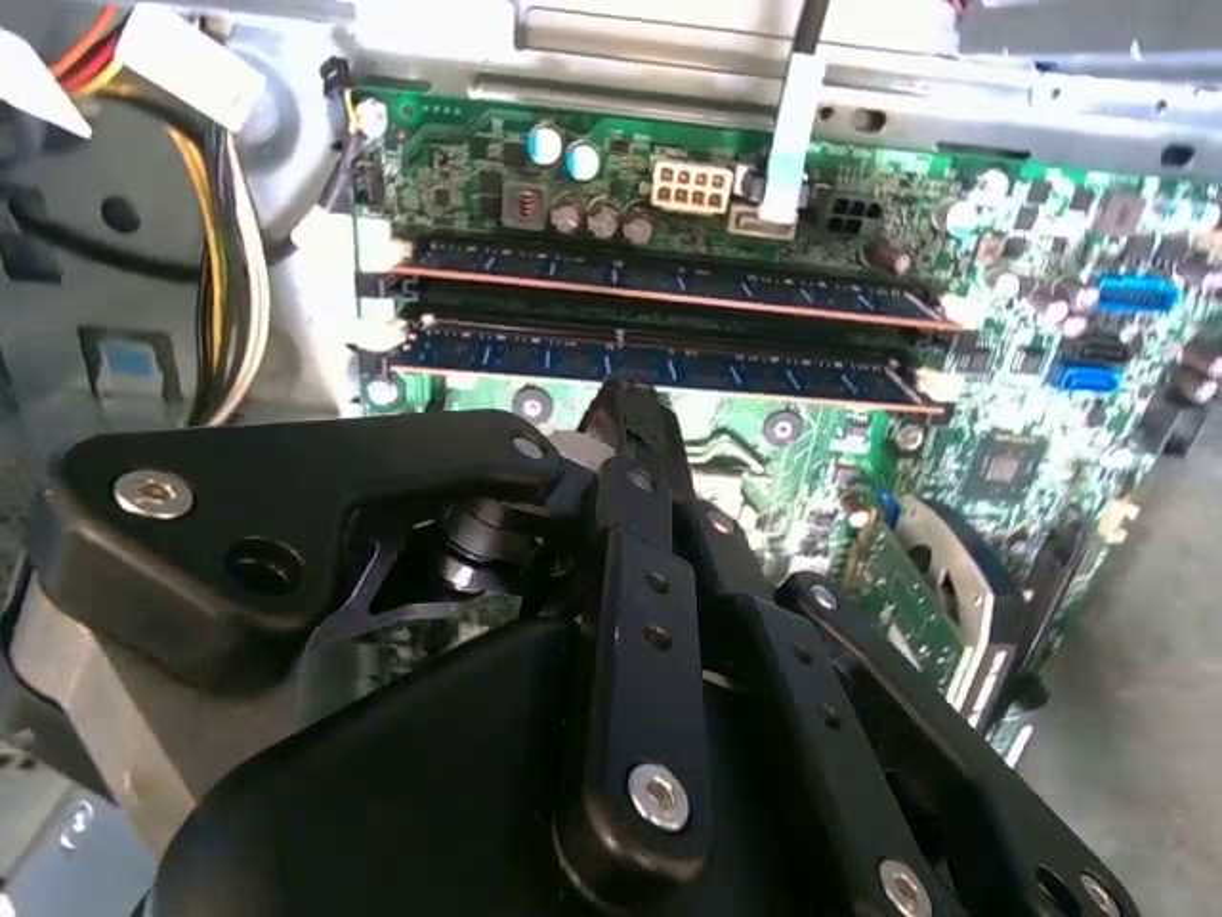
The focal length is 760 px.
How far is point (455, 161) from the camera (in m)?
0.188
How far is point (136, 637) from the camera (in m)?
0.065
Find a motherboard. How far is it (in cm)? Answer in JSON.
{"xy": [974, 335], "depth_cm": 19.2}
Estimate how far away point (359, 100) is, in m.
0.181
